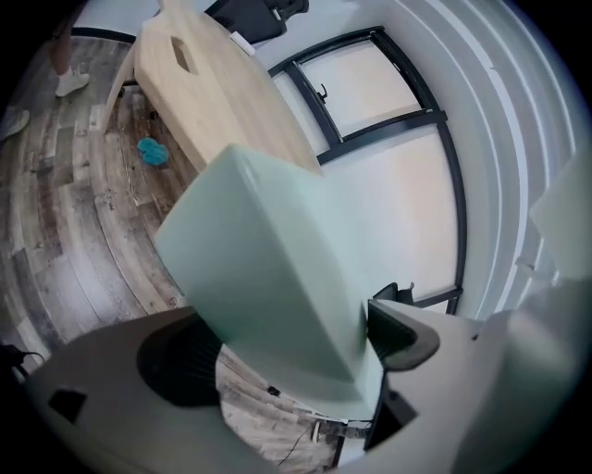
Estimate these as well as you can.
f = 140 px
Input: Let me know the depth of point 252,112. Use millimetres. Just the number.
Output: 169
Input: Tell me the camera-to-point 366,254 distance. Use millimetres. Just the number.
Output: 1112
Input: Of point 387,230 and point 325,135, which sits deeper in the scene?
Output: point 387,230
